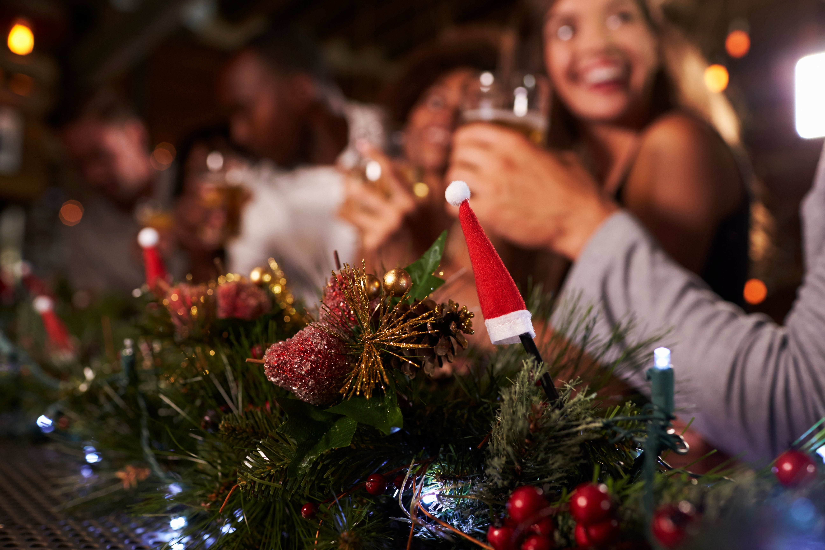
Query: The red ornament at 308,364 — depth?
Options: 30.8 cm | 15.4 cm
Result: 30.8 cm
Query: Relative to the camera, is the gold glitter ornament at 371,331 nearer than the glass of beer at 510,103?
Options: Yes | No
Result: Yes
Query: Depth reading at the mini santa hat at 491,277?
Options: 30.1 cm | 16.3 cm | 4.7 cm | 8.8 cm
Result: 30.1 cm
